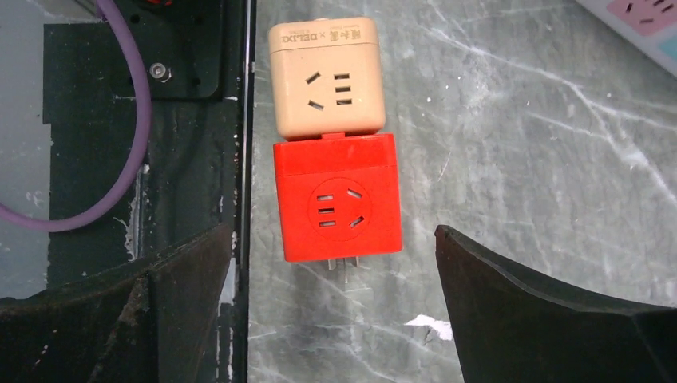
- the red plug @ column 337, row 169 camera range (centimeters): 16.5
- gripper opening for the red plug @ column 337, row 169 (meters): 0.058
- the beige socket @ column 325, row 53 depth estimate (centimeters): 17.2
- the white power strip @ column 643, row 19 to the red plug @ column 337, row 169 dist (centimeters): 22.1
